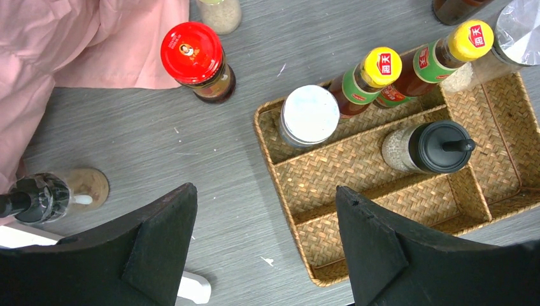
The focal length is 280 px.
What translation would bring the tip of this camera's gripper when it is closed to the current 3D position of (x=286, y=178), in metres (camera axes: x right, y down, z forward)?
(0.027, 0.018, 0.272)

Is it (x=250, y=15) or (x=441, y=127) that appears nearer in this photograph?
(x=441, y=127)

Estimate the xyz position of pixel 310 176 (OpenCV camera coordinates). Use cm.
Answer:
(6.2, 3.3, 42.1)

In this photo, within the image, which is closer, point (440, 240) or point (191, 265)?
point (440, 240)

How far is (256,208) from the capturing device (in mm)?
422

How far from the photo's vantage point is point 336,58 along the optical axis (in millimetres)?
424

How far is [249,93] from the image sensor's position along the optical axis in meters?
0.425

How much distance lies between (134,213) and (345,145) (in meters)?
0.363

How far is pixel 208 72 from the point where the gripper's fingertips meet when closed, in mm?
188

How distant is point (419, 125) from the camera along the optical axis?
33.7 cm

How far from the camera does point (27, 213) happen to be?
31.0 centimetres

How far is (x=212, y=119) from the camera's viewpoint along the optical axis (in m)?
0.425

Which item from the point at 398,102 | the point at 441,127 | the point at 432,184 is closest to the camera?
the point at 441,127

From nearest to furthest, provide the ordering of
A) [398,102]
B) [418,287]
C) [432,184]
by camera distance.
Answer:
[418,287] → [398,102] → [432,184]

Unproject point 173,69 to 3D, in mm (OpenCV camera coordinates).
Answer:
(-102, -90, 290)

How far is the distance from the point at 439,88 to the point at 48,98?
51.7 centimetres

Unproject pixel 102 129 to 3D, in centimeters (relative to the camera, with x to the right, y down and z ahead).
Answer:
(-26.2, -4.0, 42.6)

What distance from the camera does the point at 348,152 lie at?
0.421 m

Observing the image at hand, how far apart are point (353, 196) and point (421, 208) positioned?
0.364 m

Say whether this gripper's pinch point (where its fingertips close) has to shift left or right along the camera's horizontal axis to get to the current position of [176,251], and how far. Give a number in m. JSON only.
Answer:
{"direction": "left", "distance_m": 0.037}

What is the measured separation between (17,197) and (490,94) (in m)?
0.631

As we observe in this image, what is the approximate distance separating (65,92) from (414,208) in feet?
1.876

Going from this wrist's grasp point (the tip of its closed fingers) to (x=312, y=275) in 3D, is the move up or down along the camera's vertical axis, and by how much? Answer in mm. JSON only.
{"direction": "down", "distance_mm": 142}

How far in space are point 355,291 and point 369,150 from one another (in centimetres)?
33.2

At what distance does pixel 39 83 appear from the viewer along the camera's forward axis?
32.6 cm

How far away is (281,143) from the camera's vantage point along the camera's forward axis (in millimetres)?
422
